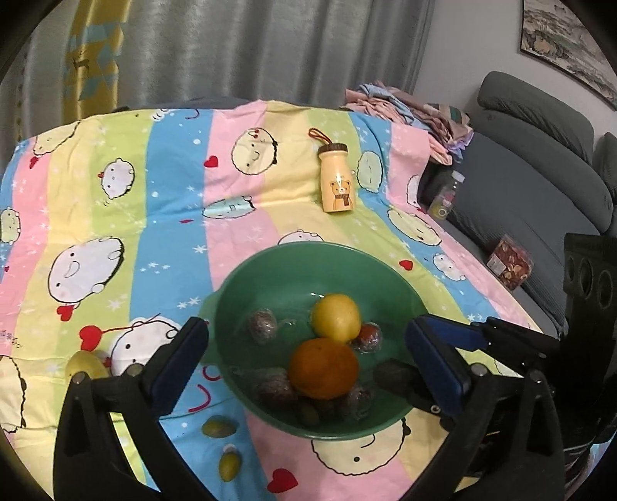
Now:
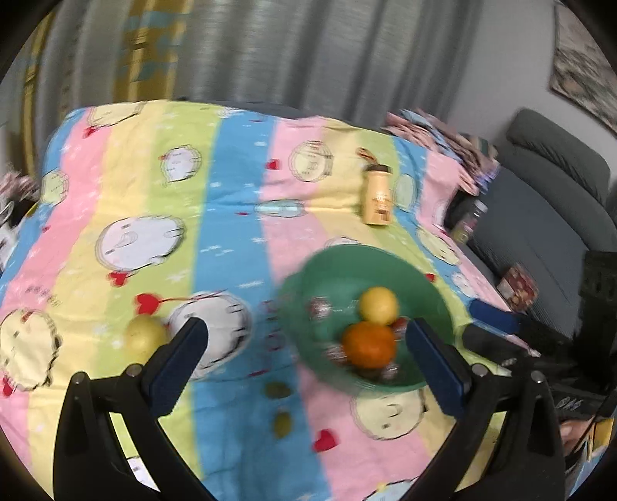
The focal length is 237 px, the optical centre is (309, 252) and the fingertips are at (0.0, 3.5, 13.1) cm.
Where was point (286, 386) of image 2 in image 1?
[232, 421]
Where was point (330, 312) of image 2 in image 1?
[277, 328]
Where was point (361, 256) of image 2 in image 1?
[309, 254]
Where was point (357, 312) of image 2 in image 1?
[310, 326]
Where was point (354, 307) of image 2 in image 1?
[306, 319]
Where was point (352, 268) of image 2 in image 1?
[301, 270]
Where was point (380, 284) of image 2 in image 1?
[337, 285]
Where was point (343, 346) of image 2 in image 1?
[289, 373]
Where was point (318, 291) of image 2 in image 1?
[262, 303]
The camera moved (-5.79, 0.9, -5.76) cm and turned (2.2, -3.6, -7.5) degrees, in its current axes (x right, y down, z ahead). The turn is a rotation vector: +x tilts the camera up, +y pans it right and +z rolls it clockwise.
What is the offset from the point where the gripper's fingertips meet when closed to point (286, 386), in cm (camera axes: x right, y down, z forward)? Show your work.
In image 1: (232, 421)
Lens distortion: too large to triangulate
Depth ≈ 22.7 cm
Right of the camera ≈ -2.5 cm
Down from the camera ≈ 14.6 cm
From the fingertips = (right, down, depth) - fingertips = (-2.5, 14.6, 22.7) - (0.0, 3.5, 13.1) = (-2.5, 11.1, 9.6) cm
Between the fingers? no
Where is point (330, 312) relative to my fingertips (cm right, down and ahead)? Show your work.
In image 1: (277, 328)
Lens distortion: small
Corrected for the turn = (277, 328) rotated by (-2.2, 3.6, 7.5) degrees = (281, 334)
Shift in x = 281 - 330 = -49 px
Pixels from centre = 281 - 309 = -28 px
Depth = (focal length * move right - pixels from centre * move ahead) / shift = (237 * (-5.79) - (-28) * (-5.76)) / (-49) = (-1372.23 - 161.28) / (-49) = -1533.51 / (-49) = 31.3 cm
Right of the camera ≈ 2.8 cm
Down from the camera ≈ 8.1 cm
From the fingertips = (right, down, depth) - fingertips = (2.8, 8.1, 31.3) - (0.0, 3.5, 13.1) = (2.8, 4.6, 18.2) cm
Between the fingers? no
